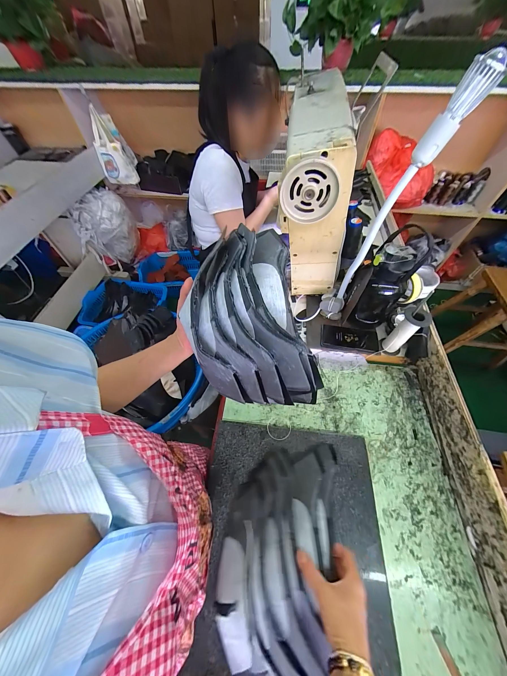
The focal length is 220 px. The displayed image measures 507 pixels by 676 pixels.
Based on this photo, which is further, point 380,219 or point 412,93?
point 412,93

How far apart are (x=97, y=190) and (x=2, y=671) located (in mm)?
2148

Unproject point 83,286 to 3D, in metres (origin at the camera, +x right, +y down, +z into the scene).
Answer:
(-1.316, -0.401, 1.724)

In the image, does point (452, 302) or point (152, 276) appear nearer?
point (452, 302)

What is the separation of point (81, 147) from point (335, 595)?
2.506 metres

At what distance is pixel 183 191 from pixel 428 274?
159.6cm

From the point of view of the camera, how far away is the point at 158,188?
1.616 m

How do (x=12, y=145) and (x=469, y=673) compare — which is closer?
(x=469, y=673)

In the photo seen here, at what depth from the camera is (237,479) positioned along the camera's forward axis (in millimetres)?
469

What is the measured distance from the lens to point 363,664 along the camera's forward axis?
0.814 feet

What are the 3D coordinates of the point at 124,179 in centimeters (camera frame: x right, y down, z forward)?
(-82.6, -101.6, 142.7)

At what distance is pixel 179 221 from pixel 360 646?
7.397 feet

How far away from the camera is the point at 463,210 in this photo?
4.914 feet

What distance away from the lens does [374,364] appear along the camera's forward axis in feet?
2.126

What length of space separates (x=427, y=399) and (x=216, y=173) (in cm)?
93.8

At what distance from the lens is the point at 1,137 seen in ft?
5.494

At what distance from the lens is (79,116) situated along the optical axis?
1360mm

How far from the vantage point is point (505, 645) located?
355 mm

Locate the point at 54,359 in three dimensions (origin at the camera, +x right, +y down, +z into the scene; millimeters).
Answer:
(-200, 22, 225)

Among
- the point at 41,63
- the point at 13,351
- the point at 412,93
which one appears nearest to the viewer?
the point at 13,351

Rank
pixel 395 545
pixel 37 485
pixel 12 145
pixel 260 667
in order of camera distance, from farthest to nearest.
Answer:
pixel 12 145 > pixel 395 545 > pixel 260 667 > pixel 37 485

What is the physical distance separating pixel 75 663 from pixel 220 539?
34.8 cm

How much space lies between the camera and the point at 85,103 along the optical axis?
1.309 m
